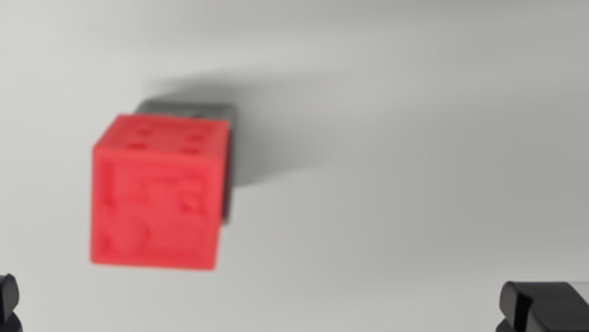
At what distance from the camera does the red cube appear?
Around 25.1cm.
Not the length, the width: how wide is the red cube?
Around 5.4cm.
